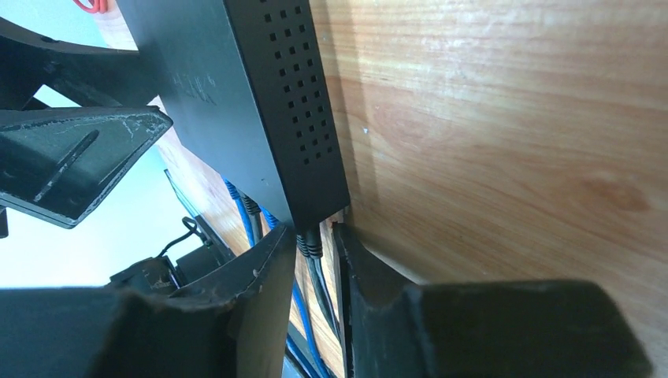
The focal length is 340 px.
What's the distance to the point at (376, 298) from the camera position? -> 6.6 cm.
I need to know if the point at (130, 253) is closer than 100 cm to the camera. -> Yes.
Measure the straight-line distance from the point at (269, 74) to the point at (365, 259). -> 6.1 cm.
